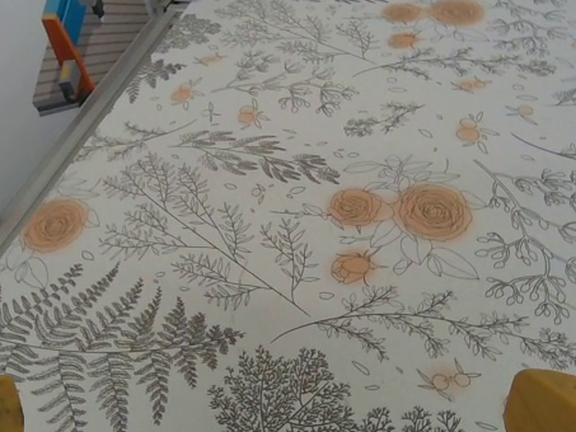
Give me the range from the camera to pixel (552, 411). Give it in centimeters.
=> 8.6 cm from the camera.
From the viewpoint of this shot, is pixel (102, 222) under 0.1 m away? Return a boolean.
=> false
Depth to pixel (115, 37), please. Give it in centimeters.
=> I'd say 47.5 cm.
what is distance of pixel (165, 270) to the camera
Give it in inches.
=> 10.4 in from the camera.
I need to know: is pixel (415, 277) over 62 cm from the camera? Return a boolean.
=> false
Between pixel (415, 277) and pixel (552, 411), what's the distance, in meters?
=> Roughly 0.165 m.
